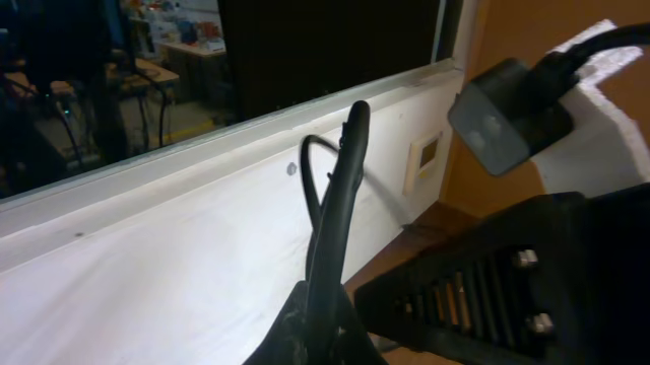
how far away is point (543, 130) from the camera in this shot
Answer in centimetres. 13.2 centimetres
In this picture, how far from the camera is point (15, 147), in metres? 1.648 metres
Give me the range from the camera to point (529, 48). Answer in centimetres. 69.0 centimetres
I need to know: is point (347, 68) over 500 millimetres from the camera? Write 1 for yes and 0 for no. 1
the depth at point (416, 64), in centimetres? 86.8 centimetres
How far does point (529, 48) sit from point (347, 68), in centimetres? 49.5 centimetres
